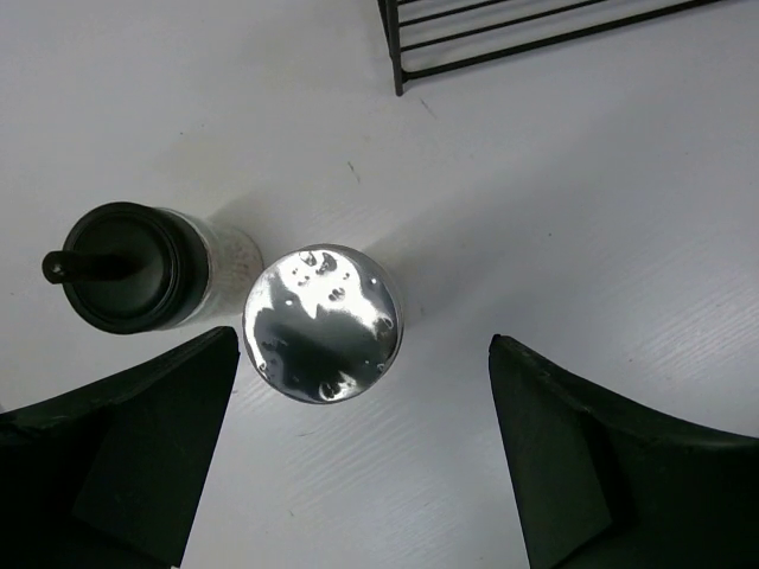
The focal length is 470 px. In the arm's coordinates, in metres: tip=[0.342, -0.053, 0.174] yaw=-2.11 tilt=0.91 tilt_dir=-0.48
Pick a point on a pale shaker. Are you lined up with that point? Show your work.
Pale shaker: at (321, 321)
Going straight down, the gripper lands at: (366, 336)
Error right in the image ≈ -0.016 m
Error up in the image ≈ 0.005 m
Image right, in the arm's axes = (cos(yaw), sin(yaw)) = (cos(-2.11), sin(-2.11)) = (-0.513, -0.858)
Image up, in the arm's axes = (-sin(yaw), cos(yaw)) = (0.858, -0.513)
Move = error right * image right + error up * image up = -0.016 * (-0.513, -0.858) + 0.005 * (0.858, -0.513) = (0.012, 0.011) m
New position = tip + move = (0.342, -0.053) + (0.012, 0.011) = (0.354, -0.042) m
Length of the move = sqrt(0.012^2 + 0.011^2) = 0.016 m
Lined up (within 0.02 m)? 0.016 < 0.02, so yes
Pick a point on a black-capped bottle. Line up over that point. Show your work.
Black-capped bottle: at (128, 267)
Going straight down, the gripper lands at: (366, 336)
Error right in the image ≈ -0.111 m
Error up in the image ≈ 0.027 m
Image right, in the arm's axes = (cos(yaw), sin(yaw)) = (cos(-2.11), sin(-2.11)) = (-0.513, -0.858)
Image up, in the arm's axes = (-sin(yaw), cos(yaw)) = (0.858, -0.513)
Move = error right * image right + error up * image up = -0.111 * (-0.513, -0.858) + 0.027 * (0.858, -0.513) = (0.080, 0.081) m
New position = tip + move = (0.342, -0.053) + (0.080, 0.081) = (0.422, 0.028) m
Length of the move = sqrt(0.080^2 + 0.081^2) = 0.114 m
Lined up before moving (within 0.02 m)? 0.114 >= 0.02, so no
